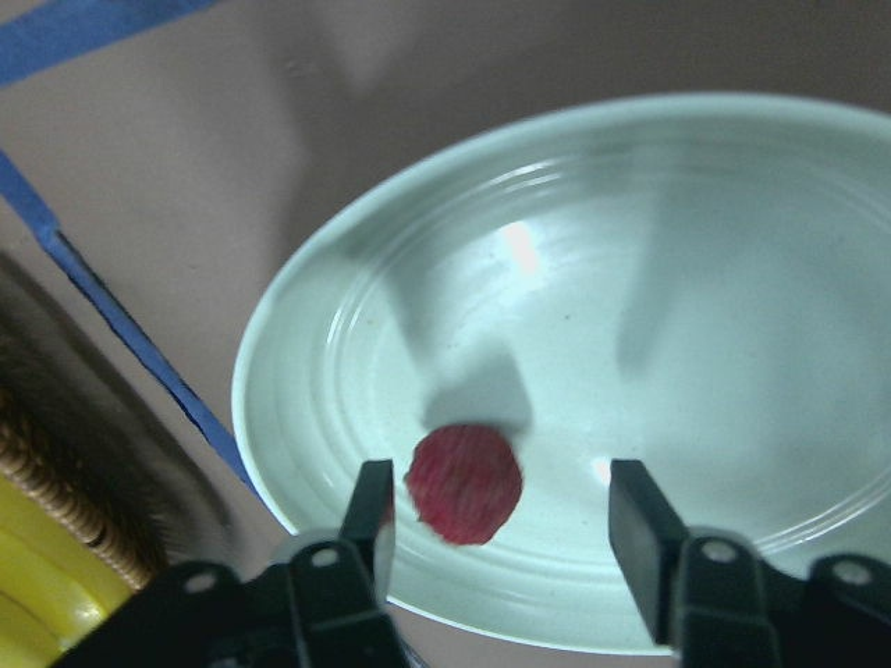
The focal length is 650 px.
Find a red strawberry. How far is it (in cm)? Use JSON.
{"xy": [462, 479], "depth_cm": 17.3}
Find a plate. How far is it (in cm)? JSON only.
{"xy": [648, 279], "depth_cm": 13.9}
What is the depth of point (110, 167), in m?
0.14
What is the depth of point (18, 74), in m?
0.13
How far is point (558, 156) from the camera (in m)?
0.11
